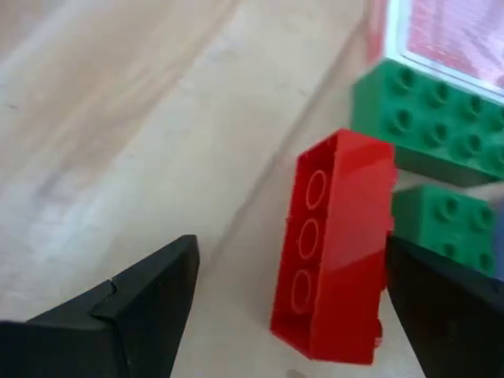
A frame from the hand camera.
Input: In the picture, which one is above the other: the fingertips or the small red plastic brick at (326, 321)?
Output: The fingertips
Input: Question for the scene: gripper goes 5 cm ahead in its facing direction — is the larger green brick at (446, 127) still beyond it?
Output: No
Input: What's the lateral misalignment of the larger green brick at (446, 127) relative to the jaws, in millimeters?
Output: Right: 58 mm
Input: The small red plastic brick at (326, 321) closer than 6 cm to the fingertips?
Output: Yes
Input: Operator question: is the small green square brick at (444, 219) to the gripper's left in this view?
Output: No
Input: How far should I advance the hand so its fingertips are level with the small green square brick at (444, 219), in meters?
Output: Approx. 0.012 m
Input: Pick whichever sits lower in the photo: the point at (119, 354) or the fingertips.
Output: The point at (119, 354)
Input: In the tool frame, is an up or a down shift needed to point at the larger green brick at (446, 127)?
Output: Up
